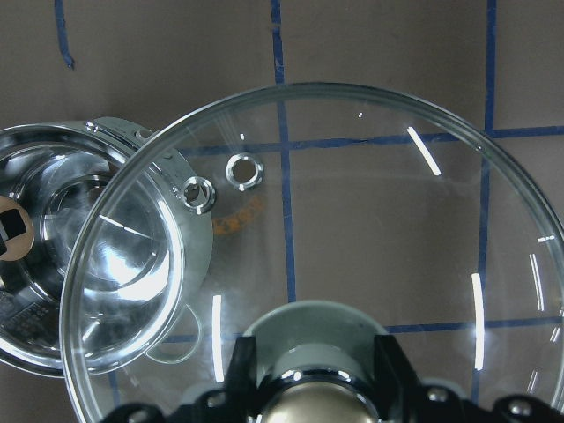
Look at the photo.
### Quick one: depth of pixel [537, 120]? Use a full sentence.
The z-distance from the camera to pixel [537, 120] is 466 millimetres.

### Quick one: depth of pixel [77, 32]? Use a full sentence.
The z-distance from the camera to pixel [77, 32] is 459 millimetres.

### Quick one: depth of pixel [432, 270]? Use a full sentence.
The z-distance from the camera to pixel [432, 270] is 500 millimetres.

### Quick one: depth of pixel [398, 367]? Use a full sentence.
The z-distance from the camera to pixel [398, 367] is 130 millimetres.

